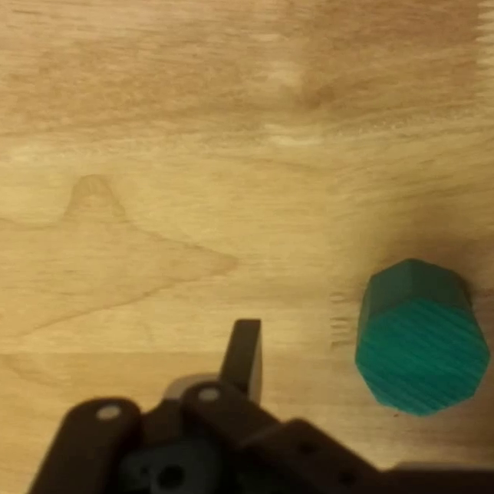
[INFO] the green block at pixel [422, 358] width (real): 38mm
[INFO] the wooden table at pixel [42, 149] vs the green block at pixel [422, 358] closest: the green block
